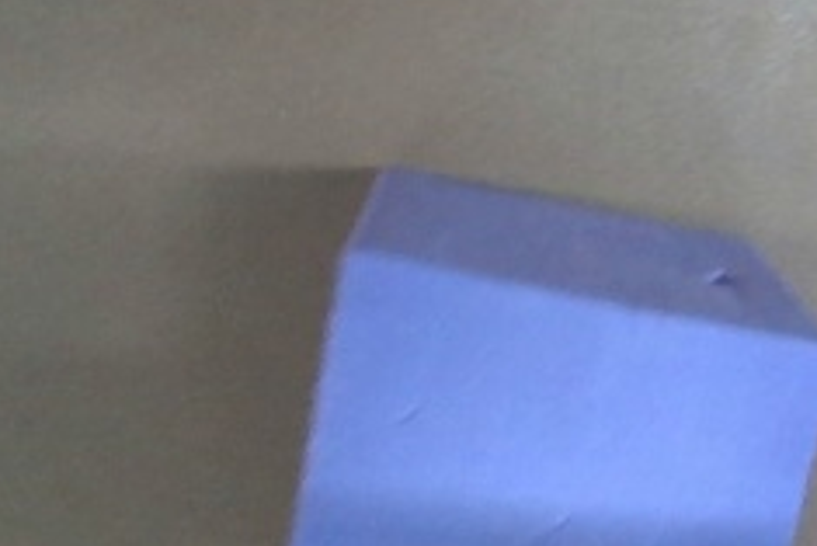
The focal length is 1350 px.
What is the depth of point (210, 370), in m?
0.218
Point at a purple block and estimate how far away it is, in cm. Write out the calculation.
Position in the image: (571, 401)
Endpoints: (310, 436), (790, 535)
Apparent size = √((790 - 310)² + (535 - 436)²) = 490 px
Physical size ≈ 6.0 cm
Distance = focal length · physical size / apparent size = 1350 · 6.0 / 490 = 16.5 cm
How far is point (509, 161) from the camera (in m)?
0.212
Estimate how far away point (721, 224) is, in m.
0.215
